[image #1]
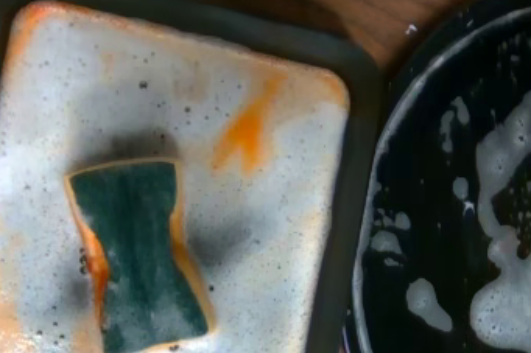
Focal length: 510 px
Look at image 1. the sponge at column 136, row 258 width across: 4.9 cm
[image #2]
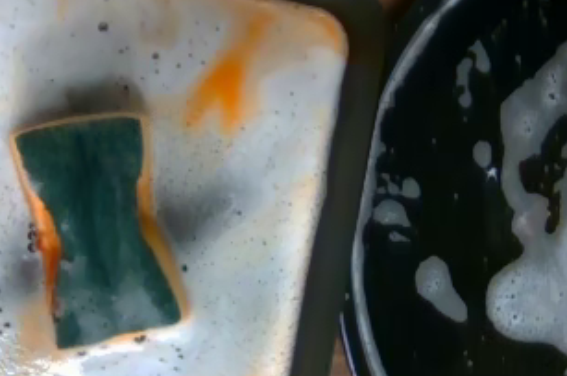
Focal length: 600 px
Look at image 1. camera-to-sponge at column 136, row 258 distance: 23.5 cm
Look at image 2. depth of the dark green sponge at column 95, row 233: 23.5 cm
